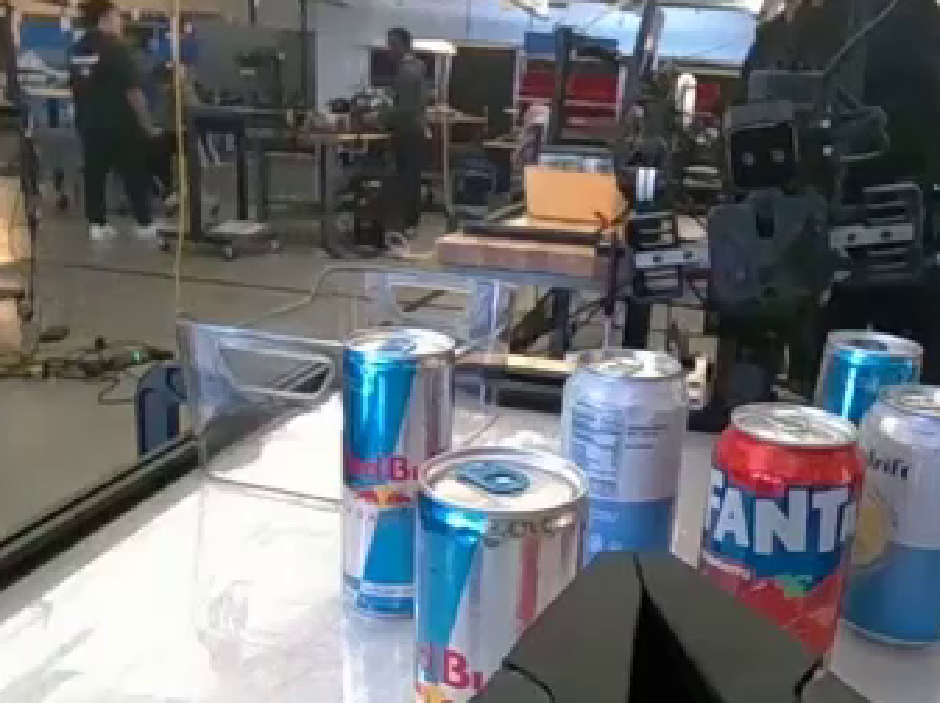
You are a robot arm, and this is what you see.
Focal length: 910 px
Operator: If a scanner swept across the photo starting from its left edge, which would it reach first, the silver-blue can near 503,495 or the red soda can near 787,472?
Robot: the silver-blue can
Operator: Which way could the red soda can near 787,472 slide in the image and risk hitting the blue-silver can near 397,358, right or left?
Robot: left
